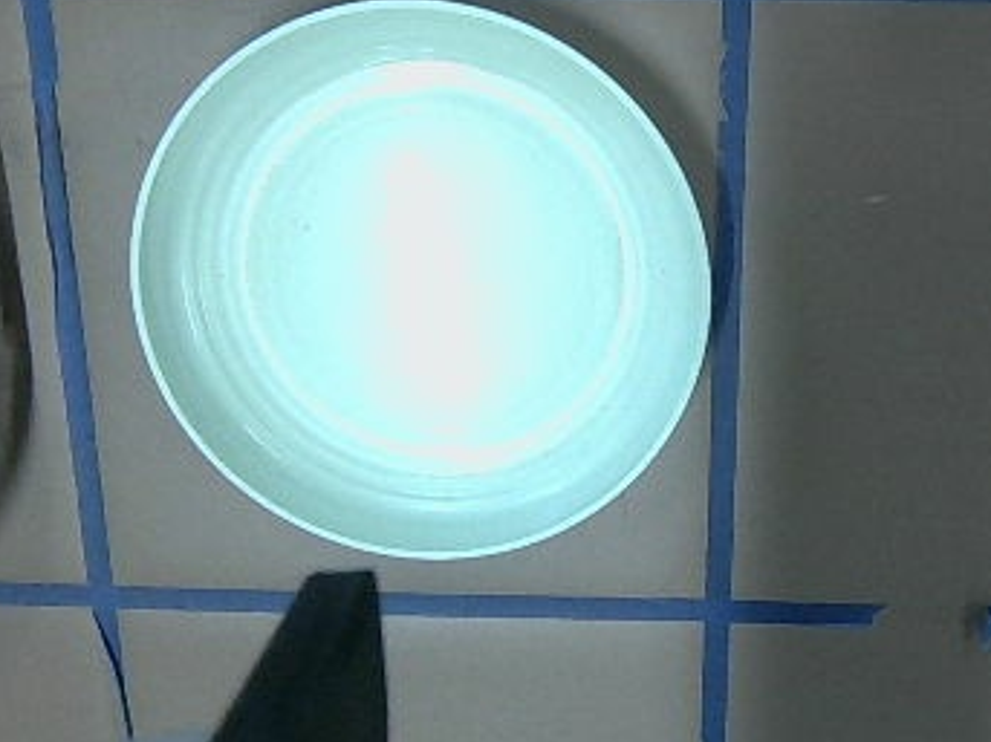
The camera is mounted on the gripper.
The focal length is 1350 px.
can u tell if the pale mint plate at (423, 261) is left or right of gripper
left
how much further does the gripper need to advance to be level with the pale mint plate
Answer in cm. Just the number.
31
